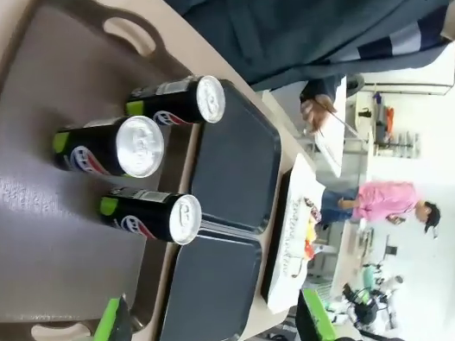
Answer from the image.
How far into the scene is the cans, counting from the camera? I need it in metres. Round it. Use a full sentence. In camera coordinates, the cans have a depth of 0.31 metres.
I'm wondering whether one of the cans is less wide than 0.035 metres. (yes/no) No
